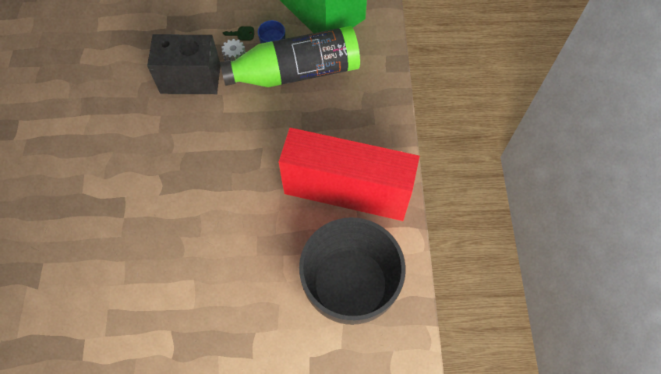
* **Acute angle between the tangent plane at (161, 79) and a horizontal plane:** 90 degrees
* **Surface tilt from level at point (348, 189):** 90 degrees
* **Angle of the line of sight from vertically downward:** 25 degrees
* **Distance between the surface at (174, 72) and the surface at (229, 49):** 8 cm
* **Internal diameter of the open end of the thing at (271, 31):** 3 cm
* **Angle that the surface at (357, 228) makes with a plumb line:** 5 degrees
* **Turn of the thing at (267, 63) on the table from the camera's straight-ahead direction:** 76 degrees
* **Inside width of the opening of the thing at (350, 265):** 10 cm
